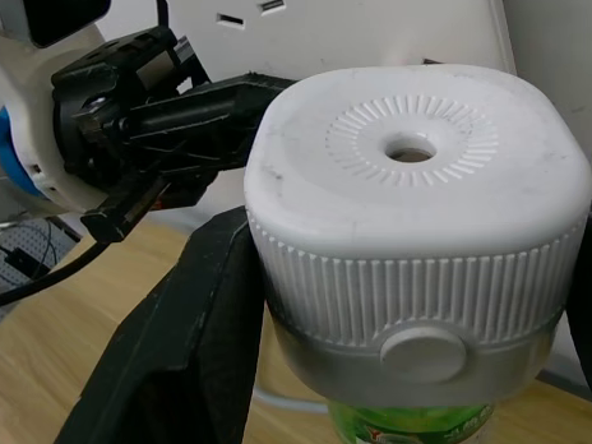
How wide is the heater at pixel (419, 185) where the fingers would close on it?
It measures about 4.9 centimeters.
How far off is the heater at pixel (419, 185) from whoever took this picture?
It's 7.4 centimeters away.
